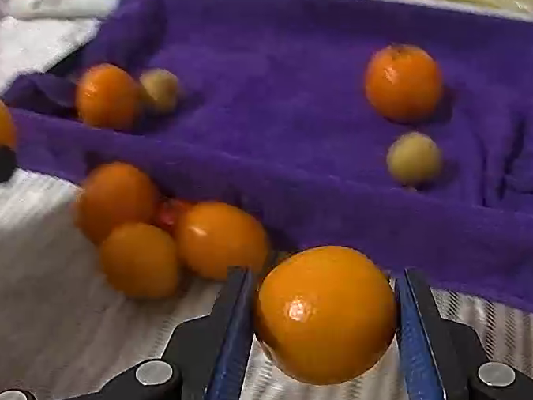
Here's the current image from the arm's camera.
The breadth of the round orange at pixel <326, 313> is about 3.2 cm.
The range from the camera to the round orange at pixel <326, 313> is 10.1 cm.
